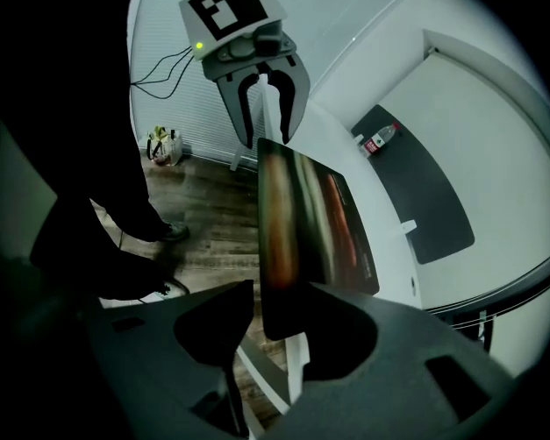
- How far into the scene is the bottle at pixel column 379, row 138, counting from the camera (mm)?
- It's 453 mm away.
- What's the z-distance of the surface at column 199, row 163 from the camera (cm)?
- I'd estimate 102.3 cm.
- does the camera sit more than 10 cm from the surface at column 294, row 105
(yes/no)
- Yes.
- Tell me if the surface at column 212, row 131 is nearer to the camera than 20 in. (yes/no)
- No.
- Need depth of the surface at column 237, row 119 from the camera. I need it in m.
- It's 0.140 m away.
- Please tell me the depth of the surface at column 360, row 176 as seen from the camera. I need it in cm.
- About 36.3 cm from the camera.
